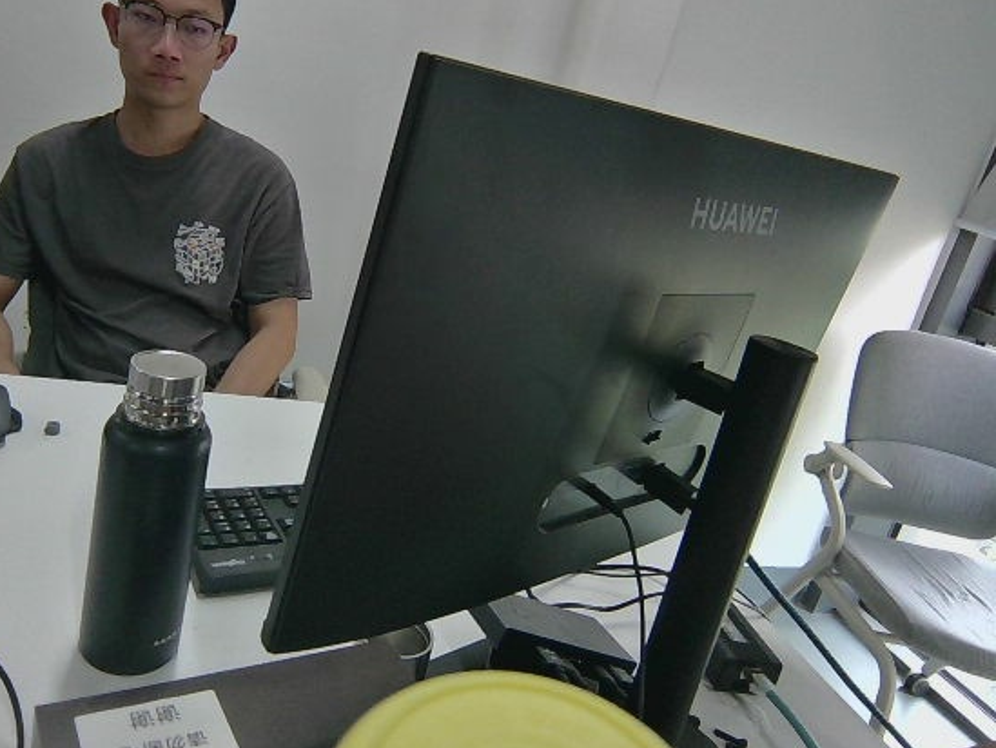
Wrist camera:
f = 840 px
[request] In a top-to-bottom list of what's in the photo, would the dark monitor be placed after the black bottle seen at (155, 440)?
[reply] No
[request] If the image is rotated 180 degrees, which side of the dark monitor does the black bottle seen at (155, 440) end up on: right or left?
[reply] Right
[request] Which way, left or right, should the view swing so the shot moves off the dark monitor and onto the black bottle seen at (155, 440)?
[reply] Left
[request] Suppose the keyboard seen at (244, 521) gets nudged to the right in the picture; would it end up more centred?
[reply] Yes
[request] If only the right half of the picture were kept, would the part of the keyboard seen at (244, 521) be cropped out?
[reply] Yes
